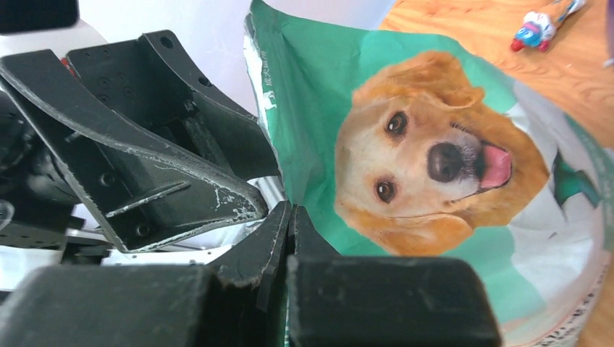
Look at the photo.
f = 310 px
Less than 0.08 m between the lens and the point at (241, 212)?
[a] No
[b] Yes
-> [a]
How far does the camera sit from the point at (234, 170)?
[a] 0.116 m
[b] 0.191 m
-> [b]
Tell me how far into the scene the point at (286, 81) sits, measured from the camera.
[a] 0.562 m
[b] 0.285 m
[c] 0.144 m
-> [c]
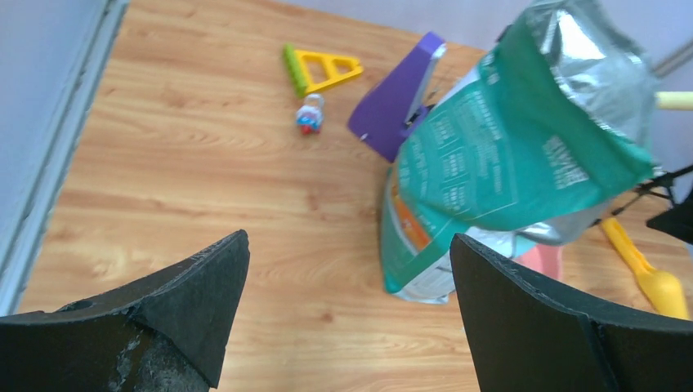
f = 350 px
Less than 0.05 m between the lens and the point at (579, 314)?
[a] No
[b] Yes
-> [a]
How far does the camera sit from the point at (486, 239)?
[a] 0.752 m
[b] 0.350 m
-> [b]
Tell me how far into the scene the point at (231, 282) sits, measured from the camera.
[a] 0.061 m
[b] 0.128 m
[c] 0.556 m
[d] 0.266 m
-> [b]
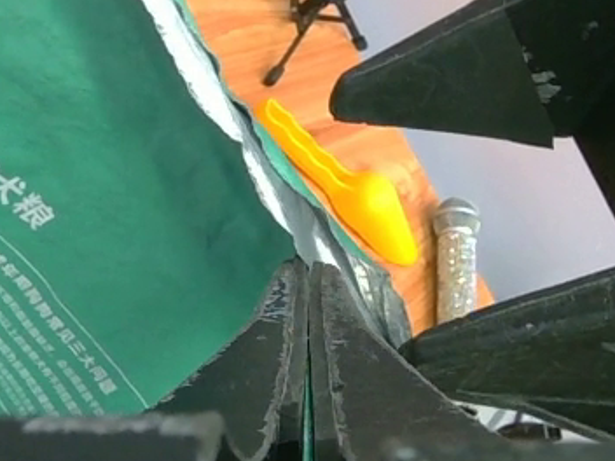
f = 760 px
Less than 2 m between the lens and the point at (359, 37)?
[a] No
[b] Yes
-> [b]
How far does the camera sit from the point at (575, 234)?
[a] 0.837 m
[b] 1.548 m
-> [a]
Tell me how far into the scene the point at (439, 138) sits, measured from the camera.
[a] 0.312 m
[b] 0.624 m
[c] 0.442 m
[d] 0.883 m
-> [d]
